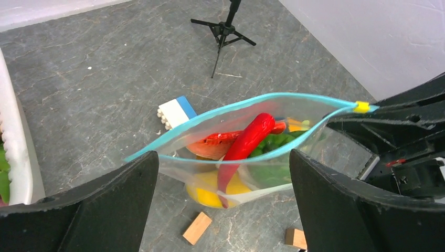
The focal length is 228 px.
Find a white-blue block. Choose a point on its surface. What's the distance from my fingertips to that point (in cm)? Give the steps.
Where the fingertips would meet: pixel (223, 154), depth ≈ 14.9 cm
White-blue block: pixel (175, 111), depth ≈ 45.1 cm
Ahead = object depth − fingertip depth = 45.1 − 14.9 = 30.2 cm
Right of the fingertips ≈ -9.9 cm
Down from the fingertips ≈ -4.8 cm
Straight-line distance = √(ahead² + right² + down²) = √(30.2² + (-9.9)² + (-4.8)²) = 32.1 cm
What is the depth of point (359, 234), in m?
0.071
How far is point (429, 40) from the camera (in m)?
0.566
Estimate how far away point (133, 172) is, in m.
0.108
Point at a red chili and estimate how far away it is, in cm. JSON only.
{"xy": [248, 138], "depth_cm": 25.8}
